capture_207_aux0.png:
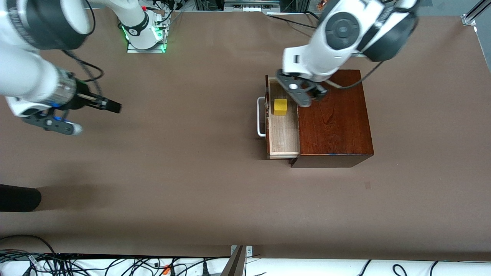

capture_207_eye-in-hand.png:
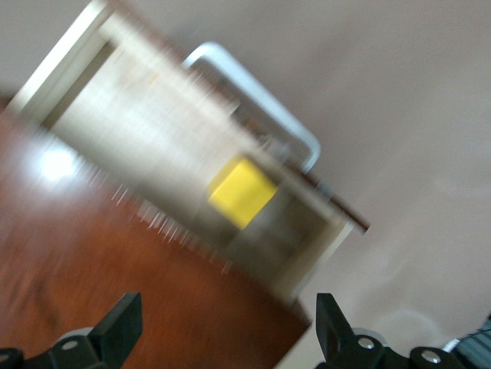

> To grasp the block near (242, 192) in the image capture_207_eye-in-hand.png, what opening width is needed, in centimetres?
about 6.0cm
